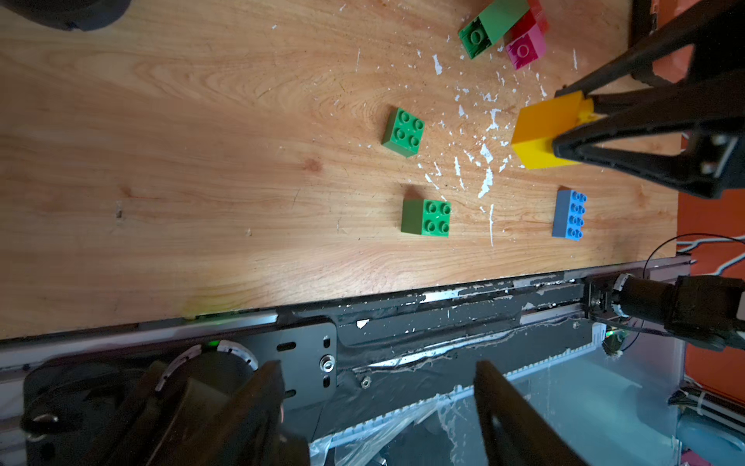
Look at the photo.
Seen from the camera, in which direction would pushing the green brick @ (425, 217) sideways first bring it nearer to the blue brick @ (570, 199): left or right? right
A person stands across from the camera looking straight at it. To that person, is the green brick @ (425, 217) on the left or right side of the yellow brick @ (552, 117)? right
Suppose the photo is turned upside down. Does the blue brick @ (570, 199) end up nearer the bottom than the yellow brick @ (552, 117)? no
For a loop over y counting down from height-1 in top-left-origin pixel coordinates, which is reached first, the blue brick @ (570, 199) or the yellow brick @ (552, 117)? the blue brick
In a camera frame with z pointing forward, is the z-offset from the yellow brick @ (552, 117) to the blue brick @ (570, 199) positive or negative? positive
